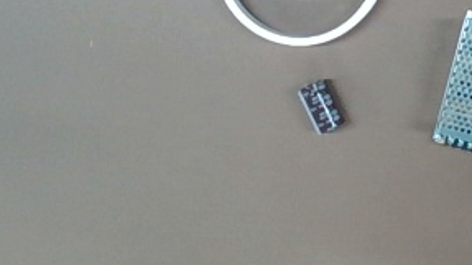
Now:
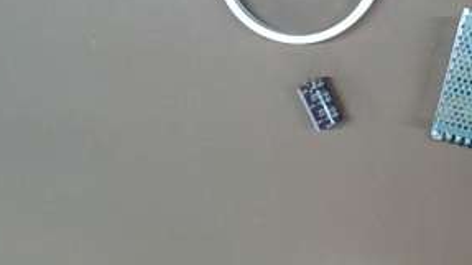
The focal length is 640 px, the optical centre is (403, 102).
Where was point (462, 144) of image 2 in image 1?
[465, 148]
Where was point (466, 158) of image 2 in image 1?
[468, 162]
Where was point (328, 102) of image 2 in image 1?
[329, 105]
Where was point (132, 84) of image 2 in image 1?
[130, 86]
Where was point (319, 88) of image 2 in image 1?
[320, 90]
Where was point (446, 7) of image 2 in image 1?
[449, 9]
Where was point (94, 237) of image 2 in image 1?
[92, 240]
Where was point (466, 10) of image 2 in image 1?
[469, 13]
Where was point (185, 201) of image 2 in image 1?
[183, 204]
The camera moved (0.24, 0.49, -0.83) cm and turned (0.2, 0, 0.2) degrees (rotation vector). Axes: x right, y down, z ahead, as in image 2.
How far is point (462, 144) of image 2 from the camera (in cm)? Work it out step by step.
In image 1: (465, 148)
Lens distortion: small
Corrected for the turn = (465, 148) rotated by (-0.2, 0, -0.2) degrees = (465, 150)
Shift in y = 150 − 144 = 6 px, too small to triangulate
Estimated depth ≈ 61.6 cm
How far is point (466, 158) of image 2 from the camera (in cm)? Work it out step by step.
In image 1: (468, 162)
Lens distortion: small
Corrected for the turn = (468, 162) rotated by (-0.2, 0, -0.2) degrees = (468, 164)
Shift in y = 164 − 158 = 6 px, too small to triangulate
Estimated depth ≈ 64.1 cm
